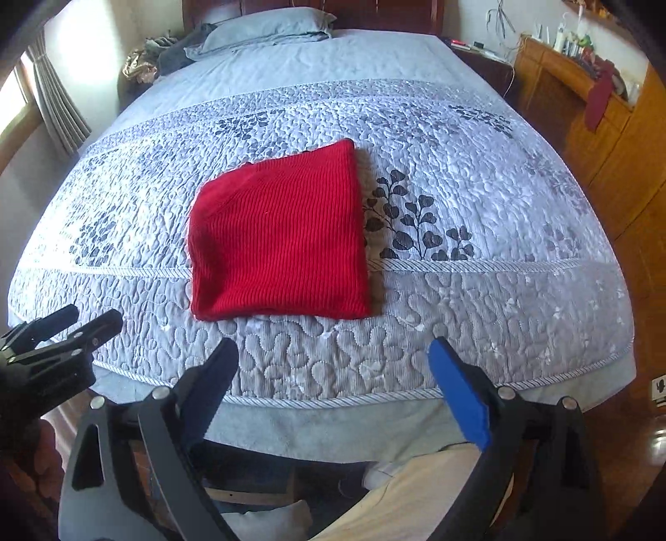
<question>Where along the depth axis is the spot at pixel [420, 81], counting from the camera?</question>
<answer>22.5 in.</answer>
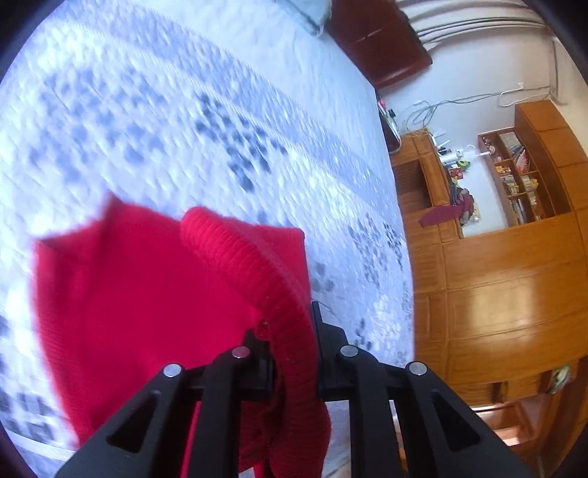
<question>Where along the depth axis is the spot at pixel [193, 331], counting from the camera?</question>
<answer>7.2 in.</answer>
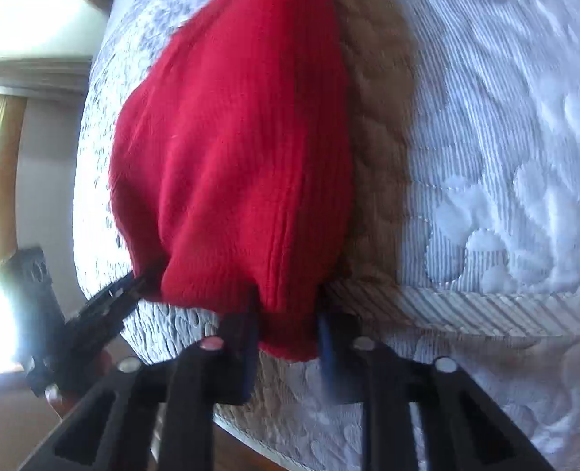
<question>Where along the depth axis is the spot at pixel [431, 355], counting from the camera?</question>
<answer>4.1 in.</answer>
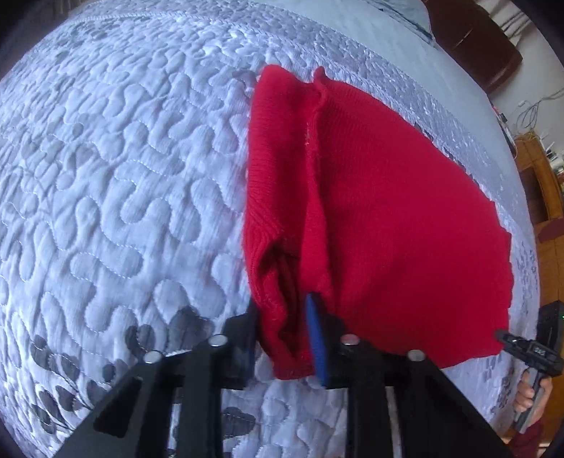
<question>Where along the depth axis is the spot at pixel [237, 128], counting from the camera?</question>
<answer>5.8 in.</answer>
